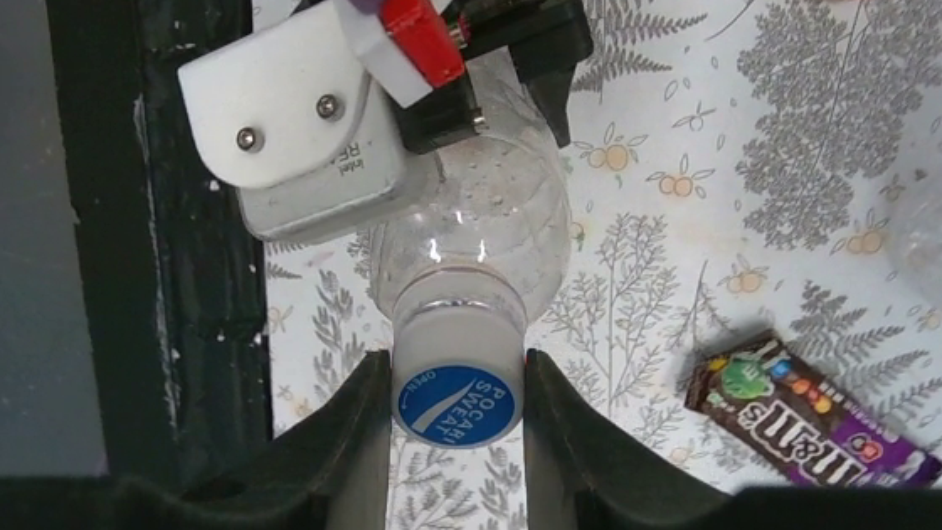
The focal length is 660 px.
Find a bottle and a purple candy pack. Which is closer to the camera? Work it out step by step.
Bottle: pixel (465, 270), depth ≈ 15.4 cm
Purple candy pack: pixel (757, 391), depth ≈ 33.6 cm
Comparison: 15.4 < 33.6
Closer to the camera: bottle
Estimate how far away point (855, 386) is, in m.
0.344
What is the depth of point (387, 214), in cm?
15.3
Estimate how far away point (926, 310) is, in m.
0.329
